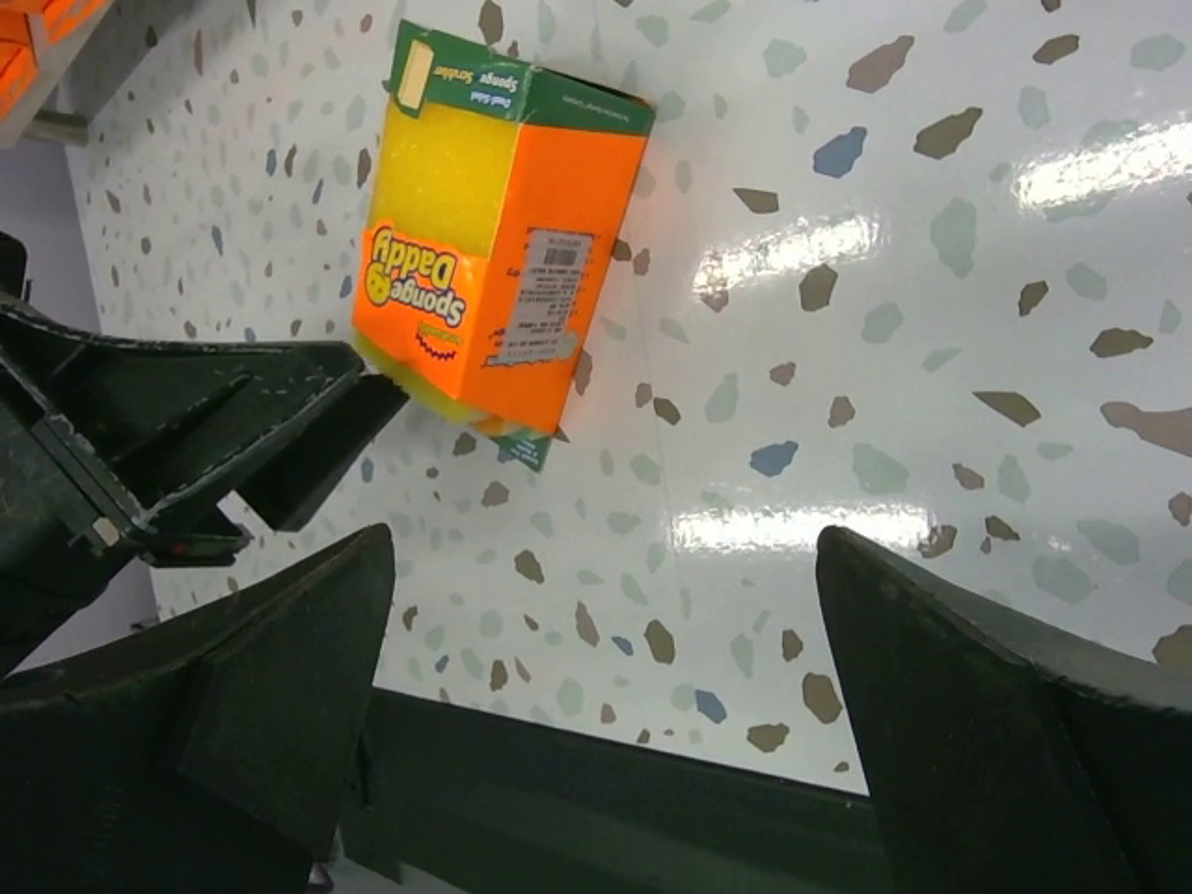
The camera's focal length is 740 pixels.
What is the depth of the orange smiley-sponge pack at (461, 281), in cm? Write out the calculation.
Real span: about 11.9 cm
Edge pixels: (425, 401), (529, 64)
Apparent span = sqrt((529 - 425)^2 + (401 - 64)^2) = 353 px
Depth = focal length * real span / apparent span = 740 * 11.9 / 353 = 24.9 cm
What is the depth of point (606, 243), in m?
0.283
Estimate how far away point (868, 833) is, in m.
0.257
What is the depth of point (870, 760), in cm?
12.0
